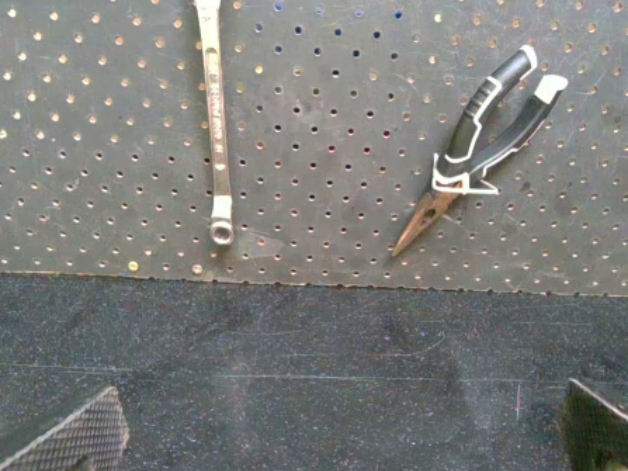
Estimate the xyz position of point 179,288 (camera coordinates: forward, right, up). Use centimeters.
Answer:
(38.0, -11.1, -4.4)

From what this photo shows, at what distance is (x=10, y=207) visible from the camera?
361mm

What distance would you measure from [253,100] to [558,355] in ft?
0.959

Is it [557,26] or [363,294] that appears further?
[363,294]

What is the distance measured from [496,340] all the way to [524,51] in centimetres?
20.8

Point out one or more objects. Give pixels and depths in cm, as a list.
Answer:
- pegboard (62,158): 34.2 cm
- wrench (212,117): 31.9 cm

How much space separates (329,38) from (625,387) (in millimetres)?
320

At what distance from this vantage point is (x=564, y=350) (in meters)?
0.337

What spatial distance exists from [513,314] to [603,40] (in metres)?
0.211

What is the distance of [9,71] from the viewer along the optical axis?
12.44 inches

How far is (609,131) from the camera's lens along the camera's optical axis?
1.067 ft

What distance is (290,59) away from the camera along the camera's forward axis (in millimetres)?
309

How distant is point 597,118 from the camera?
0.321 metres

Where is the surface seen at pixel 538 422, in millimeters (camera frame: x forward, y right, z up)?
(282, 144, -120)

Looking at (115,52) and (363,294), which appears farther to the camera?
(363,294)

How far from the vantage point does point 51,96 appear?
323 mm

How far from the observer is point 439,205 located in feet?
1.117
